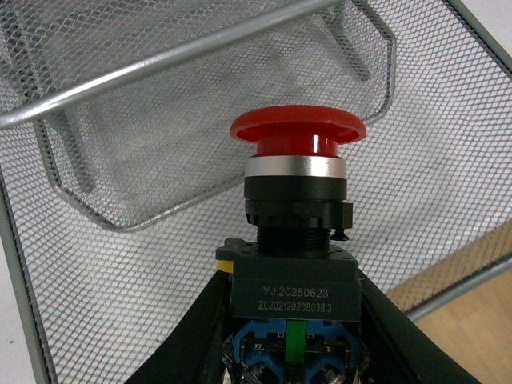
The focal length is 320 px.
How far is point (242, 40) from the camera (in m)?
0.11
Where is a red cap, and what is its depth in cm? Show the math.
Pixel: (283, 130)
Opposite edges: (230, 129), (365, 131)
Size in the image = sqrt((365 - 230)^2 + (131 - 129)^2) = 135 px
True size: about 3.6 cm
Distance = focal length * true size / size in the image = 320 * 3.6 / 135 = 8.5 cm
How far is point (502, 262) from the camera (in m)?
0.13
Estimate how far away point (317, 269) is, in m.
0.08
